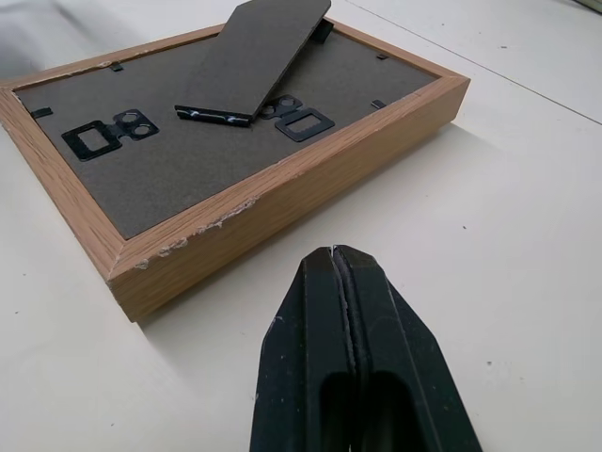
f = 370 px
what depth is point x=425, y=87 at
Use inches.
=> approximately 6.5 inches
Depth to point x=498, y=137, please. Use inches.
=> approximately 7.4 inches
Give me the depth of point x=583, y=288. Use inches.
=> approximately 5.1 inches
Point x=182, y=425 vs point x=571, y=263, which is nearer the lens?
=> point x=182, y=425
What distance separates point x=140, y=356 from the camera, in inches?
=> approximately 4.2 inches
what is distance of point x=527, y=354 to the camera
Use inches.
=> approximately 4.4 inches
